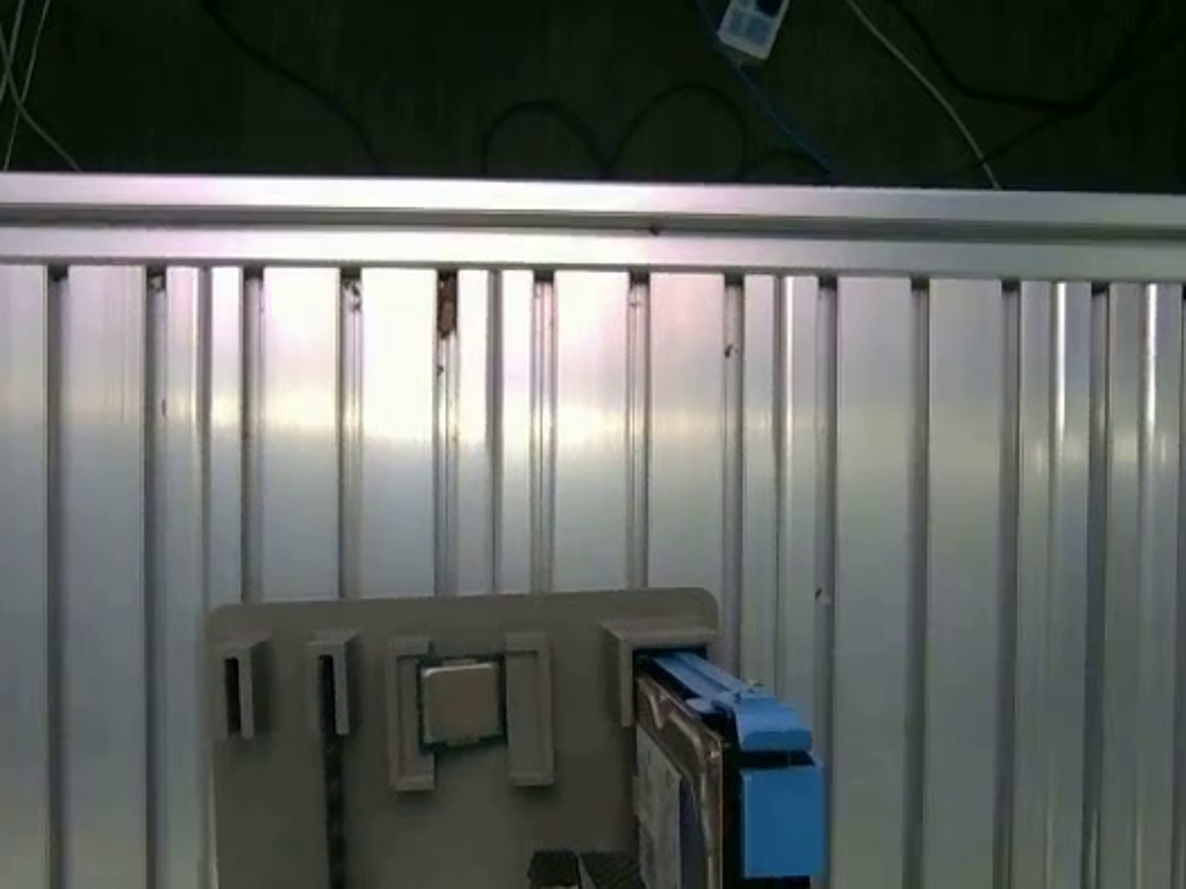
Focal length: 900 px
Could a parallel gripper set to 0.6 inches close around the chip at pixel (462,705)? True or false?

False.

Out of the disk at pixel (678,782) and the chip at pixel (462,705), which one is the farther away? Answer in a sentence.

Out of the disk at pixel (678,782) and the chip at pixel (462,705), the one further from the camera is the chip.

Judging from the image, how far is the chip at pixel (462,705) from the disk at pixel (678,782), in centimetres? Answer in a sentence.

Going straight from the chip at pixel (462,705) to the disk at pixel (678,782) covers 11.6 centimetres.

